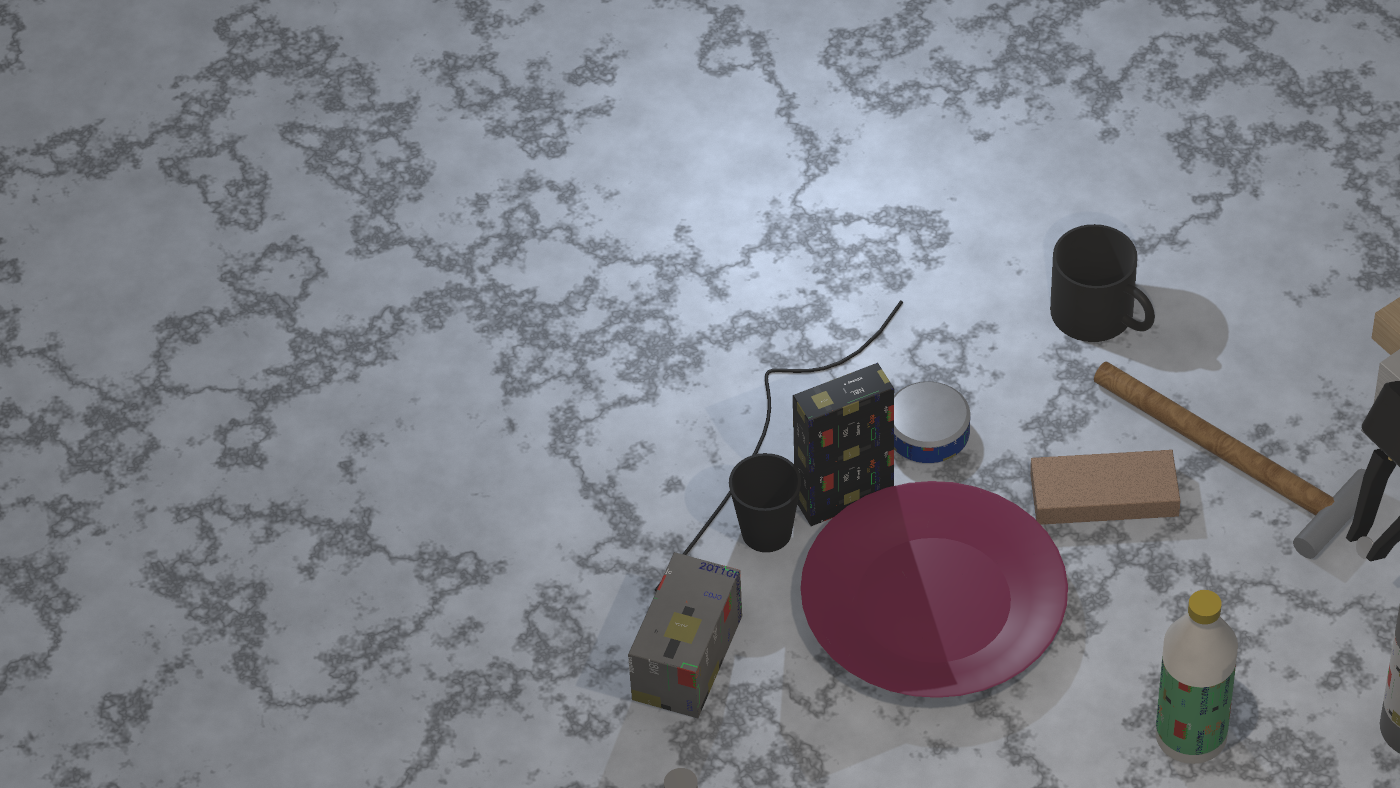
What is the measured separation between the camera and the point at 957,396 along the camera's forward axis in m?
4.151

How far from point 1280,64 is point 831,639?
3.017ft

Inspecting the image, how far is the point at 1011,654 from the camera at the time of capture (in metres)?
3.976

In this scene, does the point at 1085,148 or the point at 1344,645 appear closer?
the point at 1344,645

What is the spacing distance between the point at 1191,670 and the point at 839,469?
1.463 feet

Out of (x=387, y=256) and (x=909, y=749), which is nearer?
(x=909, y=749)

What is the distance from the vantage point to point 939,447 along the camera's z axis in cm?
411.9

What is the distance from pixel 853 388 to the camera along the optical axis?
398.7 cm

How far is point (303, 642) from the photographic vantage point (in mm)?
4031

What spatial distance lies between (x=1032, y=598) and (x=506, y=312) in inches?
25.88

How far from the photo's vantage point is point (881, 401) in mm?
3994

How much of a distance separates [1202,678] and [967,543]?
0.361 meters

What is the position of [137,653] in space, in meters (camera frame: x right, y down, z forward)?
(-0.553, 0.255, 4.030)

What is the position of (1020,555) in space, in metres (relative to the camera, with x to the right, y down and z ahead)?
(0.317, 0.160, 4.053)

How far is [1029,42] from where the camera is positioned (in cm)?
450.3

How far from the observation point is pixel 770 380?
4.218m

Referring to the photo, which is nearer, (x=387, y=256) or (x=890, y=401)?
(x=890, y=401)

